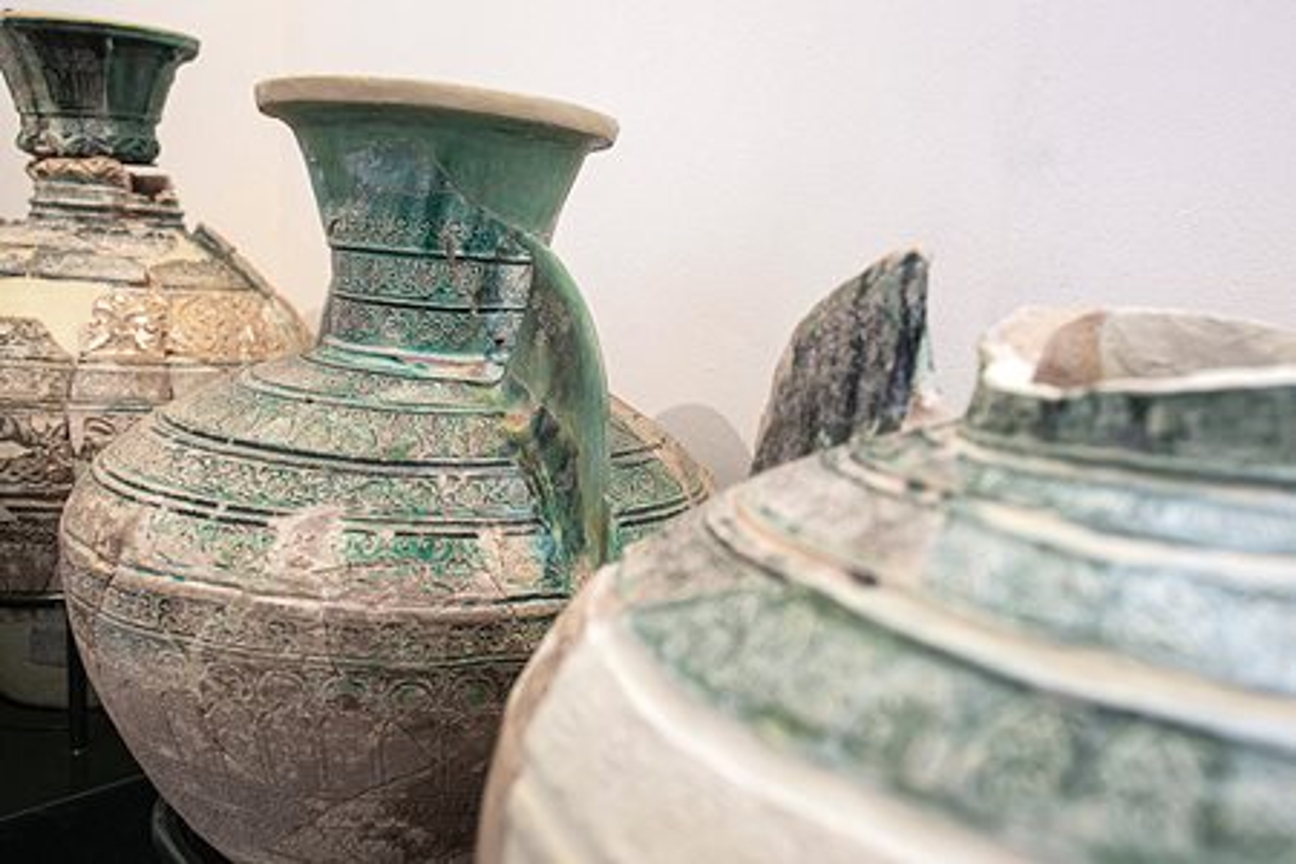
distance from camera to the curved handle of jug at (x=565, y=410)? The depth is 5 ft.
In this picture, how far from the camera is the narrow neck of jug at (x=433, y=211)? It's roughly 5 ft from the lens.
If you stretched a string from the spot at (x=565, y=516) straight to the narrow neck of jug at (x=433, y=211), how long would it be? Estimated: 1 ft.
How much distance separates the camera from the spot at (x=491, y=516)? 5 ft, roughly.
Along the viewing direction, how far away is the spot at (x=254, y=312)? It's 7 ft away.
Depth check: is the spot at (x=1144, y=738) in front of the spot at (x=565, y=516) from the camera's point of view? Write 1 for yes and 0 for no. 1
